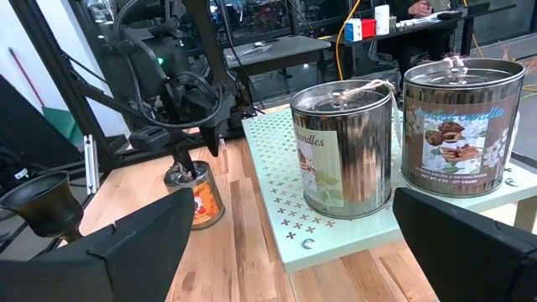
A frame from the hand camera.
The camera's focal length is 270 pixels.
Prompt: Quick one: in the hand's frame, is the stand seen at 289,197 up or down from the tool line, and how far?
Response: 7.3 centimetres down

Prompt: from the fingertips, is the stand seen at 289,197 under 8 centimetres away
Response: nope

